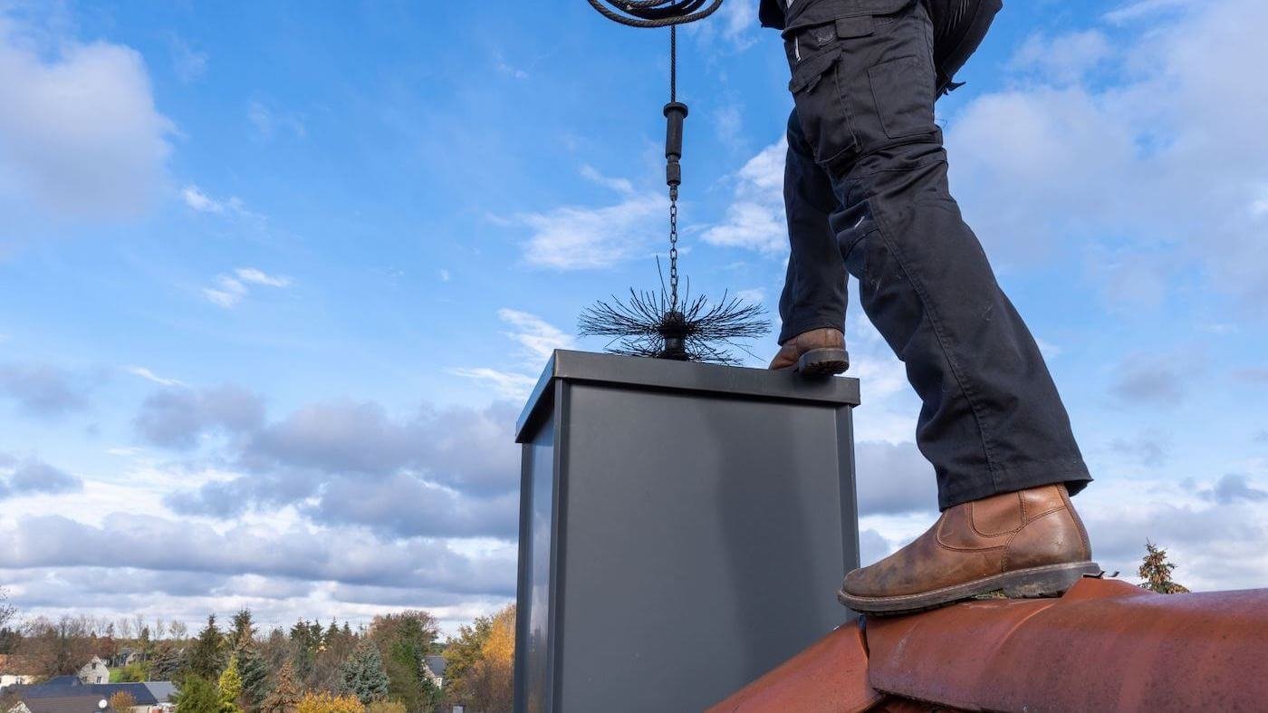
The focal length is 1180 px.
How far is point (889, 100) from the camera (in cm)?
153.0
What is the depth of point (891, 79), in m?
1.542
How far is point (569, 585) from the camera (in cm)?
190.5
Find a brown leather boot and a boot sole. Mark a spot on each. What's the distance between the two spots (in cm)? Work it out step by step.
Brown leather boot: pixel (982, 556), depth ≈ 134.5 cm
Boot sole: pixel (974, 589), depth ≈ 133.4 cm
Gap in the image plane ≈ 3.7 cm
Depth gap = 134.5 - 133.4 = 1.1 cm
Distance = √(gap in the image plane² + depth gap²) = √(3.7² + 1.1²) = 3.9 cm
